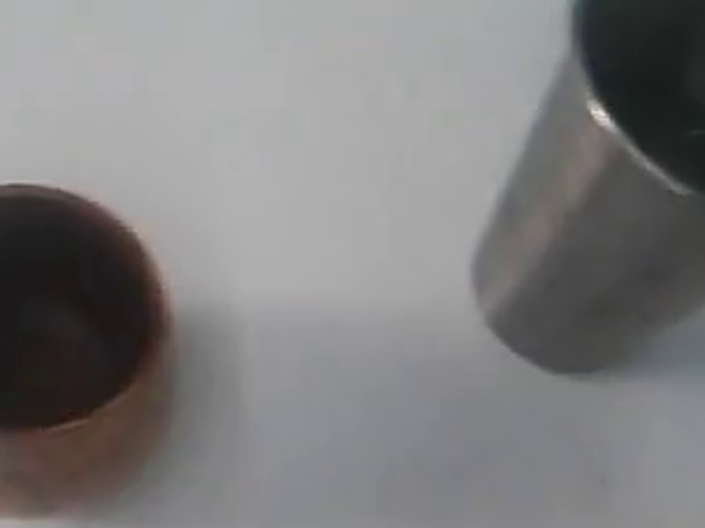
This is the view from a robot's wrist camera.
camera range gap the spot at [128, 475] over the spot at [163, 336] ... 0.05 m
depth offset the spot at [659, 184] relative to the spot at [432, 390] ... -0.10 m
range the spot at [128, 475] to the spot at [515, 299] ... 0.13 m
